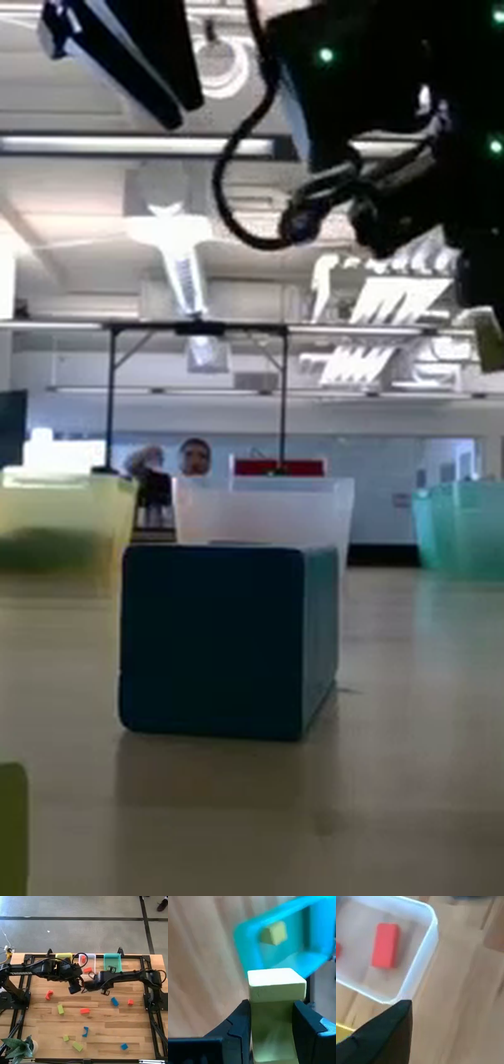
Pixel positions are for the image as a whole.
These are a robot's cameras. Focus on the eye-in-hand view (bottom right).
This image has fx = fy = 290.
| depth reading for point 480,909 (centimetres) | 38.6 |
| point 354,1008 → point 488,953 length (centimetres) | 19.5 |
| line length point 448,966 to point 466,955 (centimetres) | 2.8 |
| point 466,955 camera distance (centimetres) | 38.0 |
| point 448,966 camera depth (centimetres) | 38.3 |
| 3D dist point 396,945 to point 480,909 (centimetres) | 12.5 |
